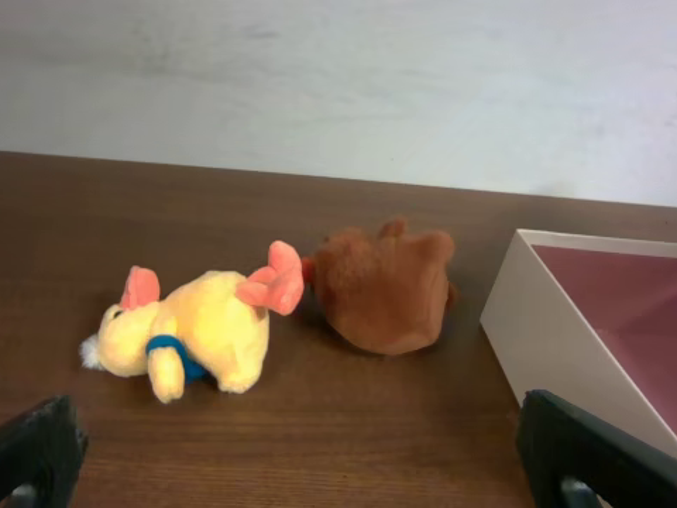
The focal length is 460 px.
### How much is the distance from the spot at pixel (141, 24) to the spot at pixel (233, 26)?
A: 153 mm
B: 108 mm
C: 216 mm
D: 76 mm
B

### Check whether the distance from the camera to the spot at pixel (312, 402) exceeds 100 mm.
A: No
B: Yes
B

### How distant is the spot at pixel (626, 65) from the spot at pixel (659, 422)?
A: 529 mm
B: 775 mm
A

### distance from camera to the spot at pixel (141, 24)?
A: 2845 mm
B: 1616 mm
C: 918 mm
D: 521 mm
D

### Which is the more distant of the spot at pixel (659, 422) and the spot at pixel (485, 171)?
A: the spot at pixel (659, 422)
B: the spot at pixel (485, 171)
B

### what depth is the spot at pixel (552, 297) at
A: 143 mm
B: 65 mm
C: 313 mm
C

